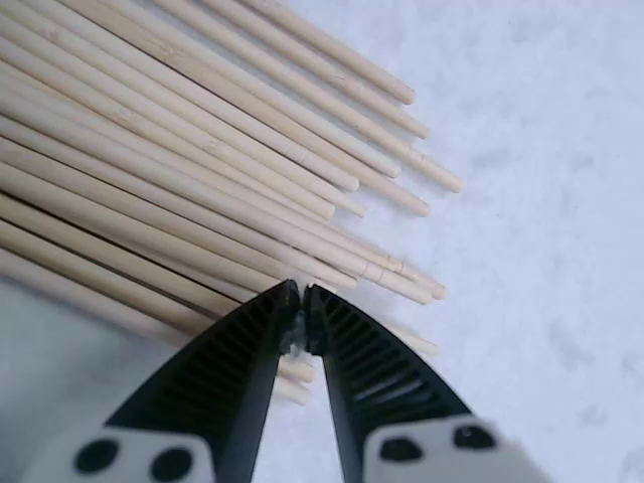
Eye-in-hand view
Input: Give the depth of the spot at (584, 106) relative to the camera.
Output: 8.2 in
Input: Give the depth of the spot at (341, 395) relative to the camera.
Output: 3.7 in
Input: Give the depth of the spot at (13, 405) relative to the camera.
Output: 4.9 in
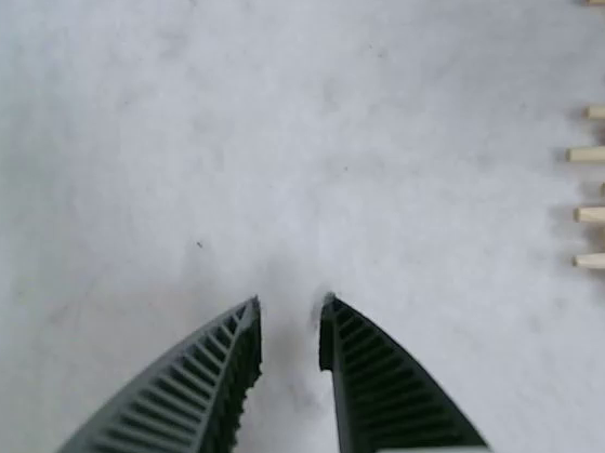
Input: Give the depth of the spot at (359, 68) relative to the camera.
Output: 6.0 in
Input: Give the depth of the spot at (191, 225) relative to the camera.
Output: 5.9 in
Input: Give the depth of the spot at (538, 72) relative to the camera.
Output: 5.8 in
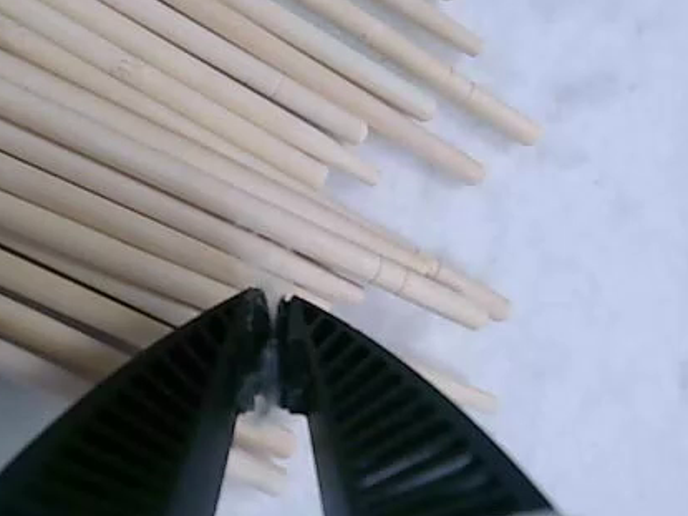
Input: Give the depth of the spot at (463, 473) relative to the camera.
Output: 3.7 in
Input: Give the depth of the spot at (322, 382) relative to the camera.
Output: 4.3 in
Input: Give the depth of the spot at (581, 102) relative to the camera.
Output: 7.6 in
